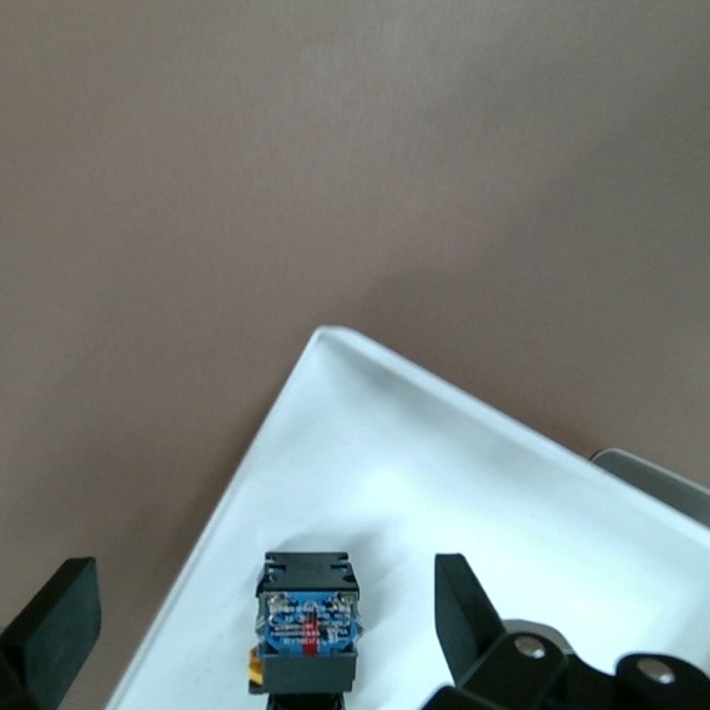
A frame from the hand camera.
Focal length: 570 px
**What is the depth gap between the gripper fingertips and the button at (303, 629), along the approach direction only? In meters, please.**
0.046 meters

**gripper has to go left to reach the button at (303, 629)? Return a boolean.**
false

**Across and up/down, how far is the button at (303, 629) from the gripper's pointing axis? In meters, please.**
right 0.011 meters, down 0.049 meters

